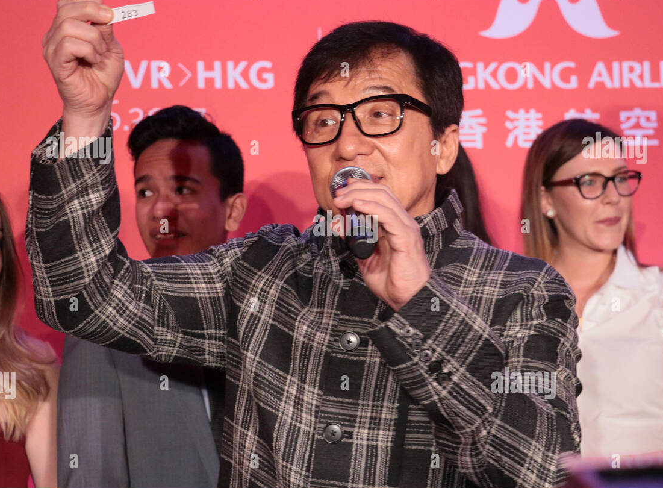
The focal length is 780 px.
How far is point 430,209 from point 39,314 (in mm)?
756

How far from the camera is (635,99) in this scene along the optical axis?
2.60m

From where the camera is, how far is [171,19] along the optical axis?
2.54 metres

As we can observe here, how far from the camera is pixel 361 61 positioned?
1.48 metres

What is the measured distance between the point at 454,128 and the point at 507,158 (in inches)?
43.8

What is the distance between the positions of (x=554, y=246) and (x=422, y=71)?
1330 mm

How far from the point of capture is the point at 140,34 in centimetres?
253

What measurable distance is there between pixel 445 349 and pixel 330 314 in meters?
0.31

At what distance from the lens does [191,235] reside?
94.5 inches

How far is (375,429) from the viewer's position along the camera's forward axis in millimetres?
1321

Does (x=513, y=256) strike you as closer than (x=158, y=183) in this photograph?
Yes

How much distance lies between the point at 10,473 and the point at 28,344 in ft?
1.21

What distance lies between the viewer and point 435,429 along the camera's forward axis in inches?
48.4

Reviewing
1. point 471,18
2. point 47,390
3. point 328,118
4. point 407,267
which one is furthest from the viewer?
point 471,18

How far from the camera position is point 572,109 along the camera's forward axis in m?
2.62

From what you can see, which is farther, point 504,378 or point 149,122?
point 149,122

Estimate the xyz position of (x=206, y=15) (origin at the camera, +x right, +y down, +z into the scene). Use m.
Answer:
(-0.40, -0.74, 2.54)

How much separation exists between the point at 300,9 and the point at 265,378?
153cm

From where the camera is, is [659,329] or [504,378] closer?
[504,378]

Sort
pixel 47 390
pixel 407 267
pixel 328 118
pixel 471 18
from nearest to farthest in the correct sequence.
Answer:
pixel 407 267 → pixel 328 118 → pixel 47 390 → pixel 471 18

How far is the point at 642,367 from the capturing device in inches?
94.9

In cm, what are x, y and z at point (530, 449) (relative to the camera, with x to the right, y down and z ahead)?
(31, 32, 119)

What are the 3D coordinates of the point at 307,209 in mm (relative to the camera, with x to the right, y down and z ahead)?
(-83, -119, 2674)
